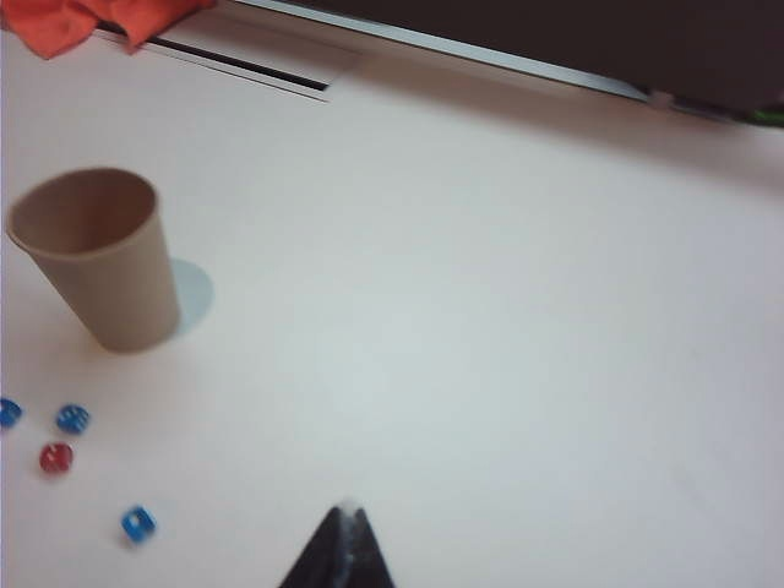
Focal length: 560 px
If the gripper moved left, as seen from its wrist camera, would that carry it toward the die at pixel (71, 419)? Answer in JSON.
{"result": "yes"}

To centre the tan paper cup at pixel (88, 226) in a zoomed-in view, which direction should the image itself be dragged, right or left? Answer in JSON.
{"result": "right"}

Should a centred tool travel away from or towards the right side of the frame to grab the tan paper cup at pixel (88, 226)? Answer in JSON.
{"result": "away from"}

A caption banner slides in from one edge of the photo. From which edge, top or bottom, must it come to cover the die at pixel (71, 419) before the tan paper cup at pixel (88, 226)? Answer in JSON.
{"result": "bottom"}

